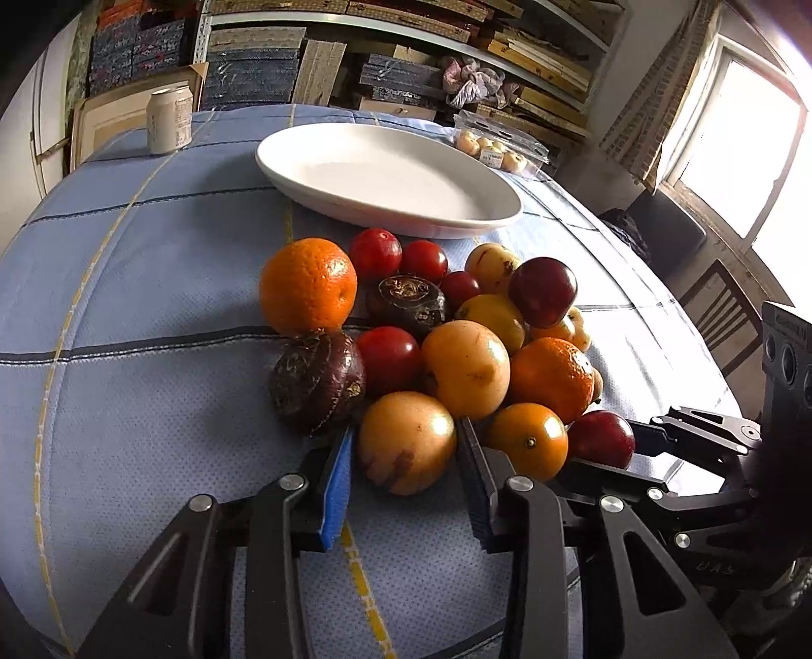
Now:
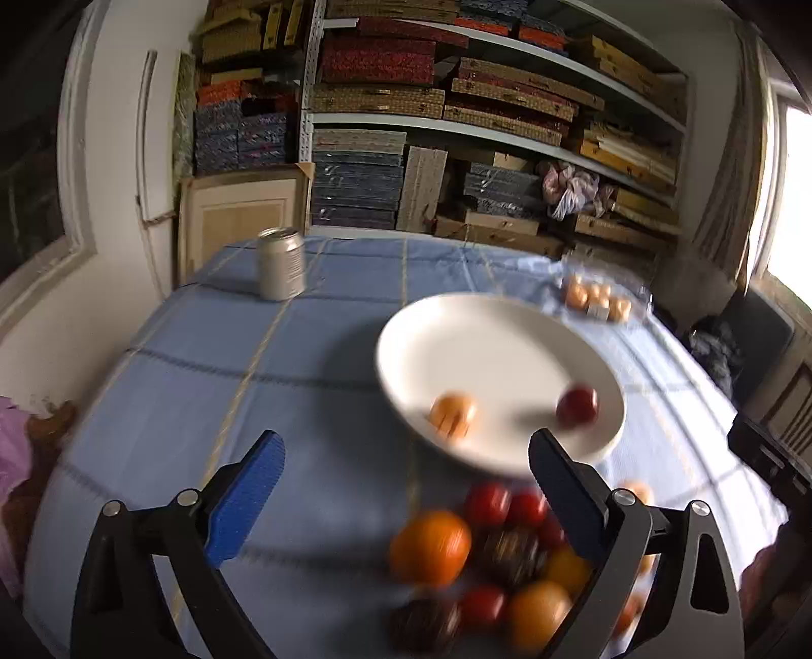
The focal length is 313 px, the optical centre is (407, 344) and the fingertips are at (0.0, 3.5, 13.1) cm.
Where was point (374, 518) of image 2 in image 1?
[247, 284]
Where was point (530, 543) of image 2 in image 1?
[434, 289]
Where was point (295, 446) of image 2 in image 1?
[169, 241]
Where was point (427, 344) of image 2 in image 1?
[310, 155]
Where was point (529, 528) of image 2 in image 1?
[430, 279]
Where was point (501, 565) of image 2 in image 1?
[403, 305]
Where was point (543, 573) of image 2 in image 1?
[458, 317]
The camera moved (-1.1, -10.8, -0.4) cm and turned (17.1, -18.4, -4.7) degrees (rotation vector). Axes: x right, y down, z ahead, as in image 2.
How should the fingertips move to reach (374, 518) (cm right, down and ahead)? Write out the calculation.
Same point in image 1: (247, 284)
Lens distortion: too large to triangulate
Depth ≈ 19.0 cm
Right of the camera ≈ -2.3 cm
Down from the camera ≈ 12.0 cm
Offset = (right, down, depth) - fingertips = (-2.3, 12.0, 19.0) - (0.0, 3.5, 13.1) = (-2.3, 8.5, 5.9) cm
Would closing now pinch that exact spot? no
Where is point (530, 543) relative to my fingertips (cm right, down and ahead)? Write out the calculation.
Same point in image 1: (434, 289)
Lens distortion: too large to triangulate
Depth ≈ 16.3 cm
Right of the camera ≈ 8.0 cm
Down from the camera ≈ 13.0 cm
Offset = (right, down, depth) - fingertips = (8.0, 13.0, 16.3) - (0.0, 3.5, 13.1) = (8.0, 9.5, 3.2) cm
Would closing now pinch that exact spot? no
